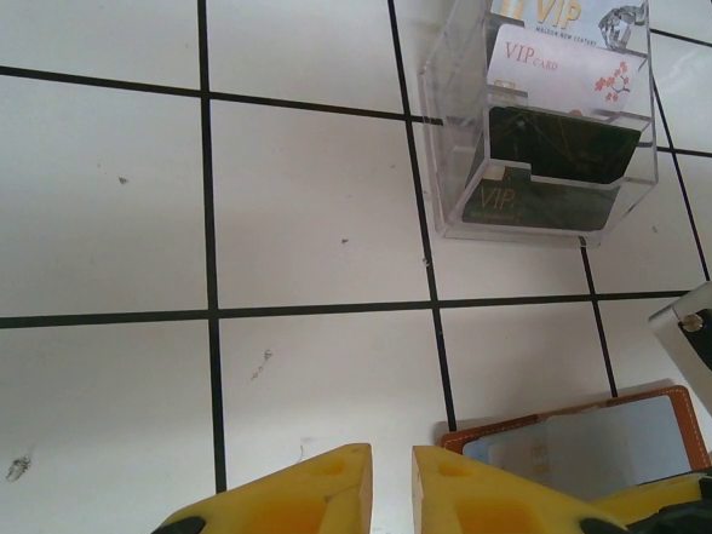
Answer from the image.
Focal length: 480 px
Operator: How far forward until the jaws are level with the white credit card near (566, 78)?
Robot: about 185 mm
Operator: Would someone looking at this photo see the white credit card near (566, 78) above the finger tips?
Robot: yes
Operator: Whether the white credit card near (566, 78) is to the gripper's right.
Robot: yes
